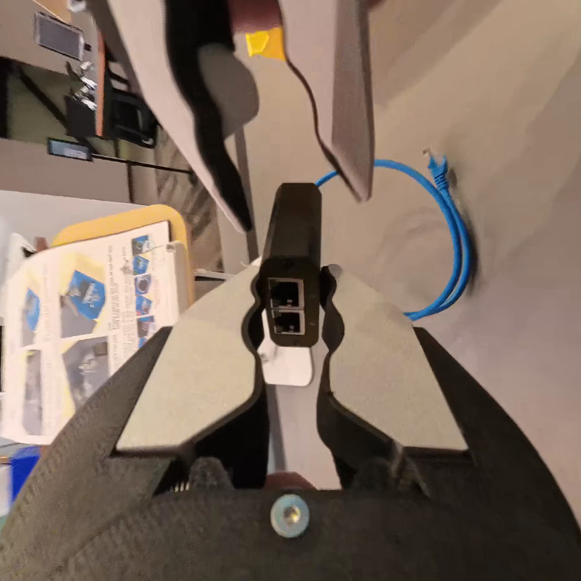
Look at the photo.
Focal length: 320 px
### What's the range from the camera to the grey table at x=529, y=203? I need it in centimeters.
about 22.9 cm

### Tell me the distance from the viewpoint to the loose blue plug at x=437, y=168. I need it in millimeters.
about 277 mm

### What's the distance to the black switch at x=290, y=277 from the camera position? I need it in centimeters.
about 11.1 cm

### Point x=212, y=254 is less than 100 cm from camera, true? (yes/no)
no

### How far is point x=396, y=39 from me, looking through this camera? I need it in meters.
about 0.323 m

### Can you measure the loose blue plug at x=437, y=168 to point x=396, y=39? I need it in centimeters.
about 15.5 cm

